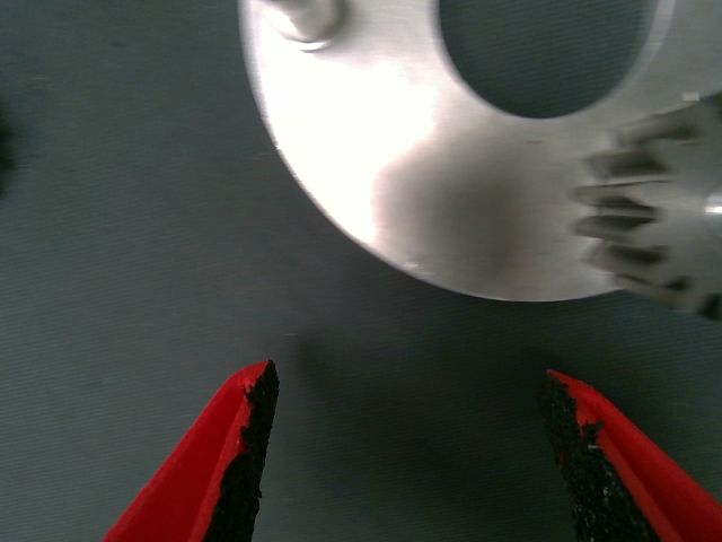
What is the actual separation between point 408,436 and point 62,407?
0.315 ft

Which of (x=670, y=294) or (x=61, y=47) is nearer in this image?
(x=670, y=294)

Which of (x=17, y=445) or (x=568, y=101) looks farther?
(x=17, y=445)

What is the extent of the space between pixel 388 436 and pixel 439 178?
0.226 ft

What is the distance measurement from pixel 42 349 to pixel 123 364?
0.023 meters

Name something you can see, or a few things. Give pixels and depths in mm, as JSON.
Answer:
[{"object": "bare carrier pin", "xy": [305, 17], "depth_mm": 94}]

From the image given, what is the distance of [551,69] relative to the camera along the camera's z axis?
100 millimetres

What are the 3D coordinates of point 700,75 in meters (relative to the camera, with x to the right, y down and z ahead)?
(0.072, -0.044, 0.094)

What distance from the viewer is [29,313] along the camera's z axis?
116 mm

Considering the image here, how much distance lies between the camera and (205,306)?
11.4cm

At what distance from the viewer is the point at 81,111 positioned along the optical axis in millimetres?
106

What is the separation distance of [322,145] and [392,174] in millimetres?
17

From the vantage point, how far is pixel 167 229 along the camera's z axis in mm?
111

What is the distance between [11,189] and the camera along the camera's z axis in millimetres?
110

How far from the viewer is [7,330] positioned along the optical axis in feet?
0.385

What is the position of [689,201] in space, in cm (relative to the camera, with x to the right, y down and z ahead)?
(5.1, -1.2, 6.8)

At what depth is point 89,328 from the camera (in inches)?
4.58
